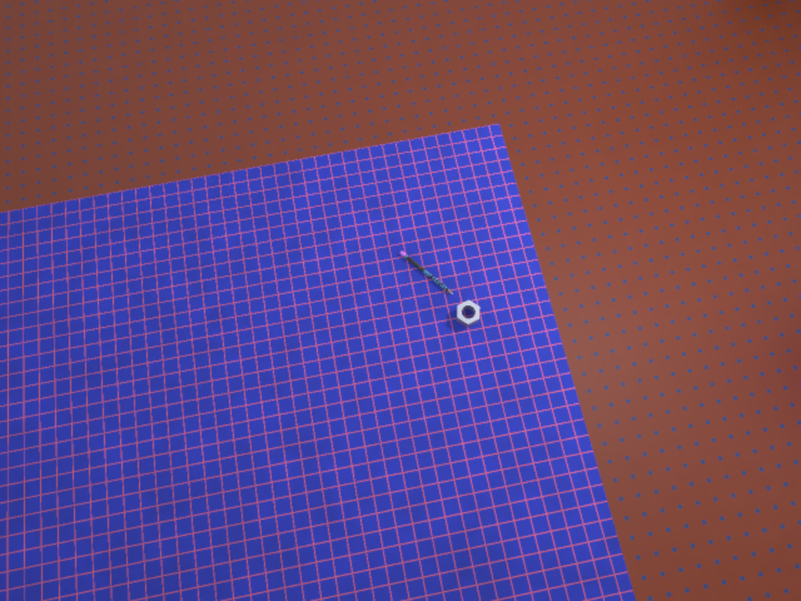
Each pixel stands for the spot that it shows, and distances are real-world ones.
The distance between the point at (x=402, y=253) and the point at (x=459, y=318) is 163mm.
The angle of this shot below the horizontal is 72°.
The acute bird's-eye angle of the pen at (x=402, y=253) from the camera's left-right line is 41°.
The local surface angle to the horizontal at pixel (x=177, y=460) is 0°.
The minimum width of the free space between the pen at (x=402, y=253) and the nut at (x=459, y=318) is 27mm.
